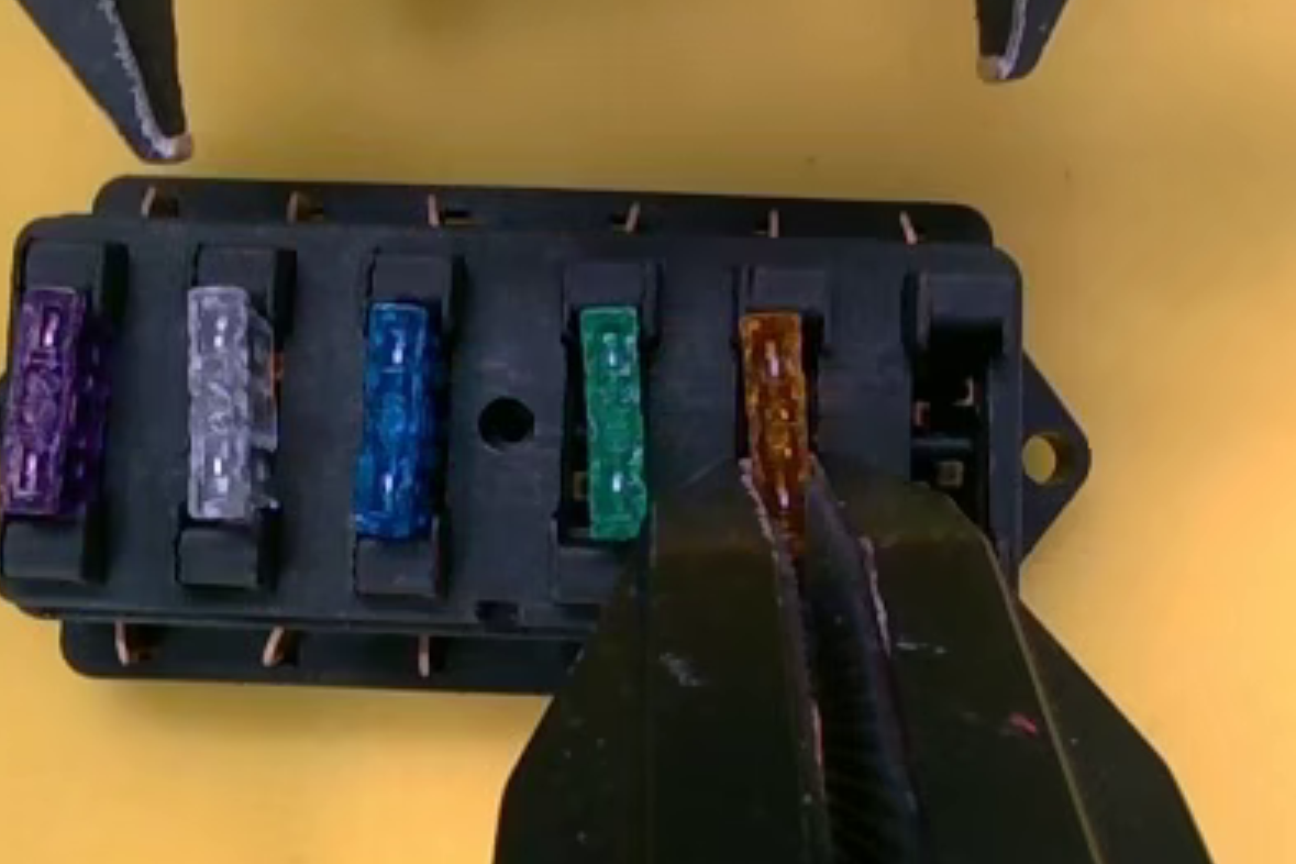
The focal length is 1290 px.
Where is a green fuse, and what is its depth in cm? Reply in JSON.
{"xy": [618, 496], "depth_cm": 10.6}
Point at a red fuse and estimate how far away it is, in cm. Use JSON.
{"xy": [773, 338], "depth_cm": 10.7}
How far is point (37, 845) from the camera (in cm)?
12.9
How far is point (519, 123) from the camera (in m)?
0.14
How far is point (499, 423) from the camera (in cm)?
11.2
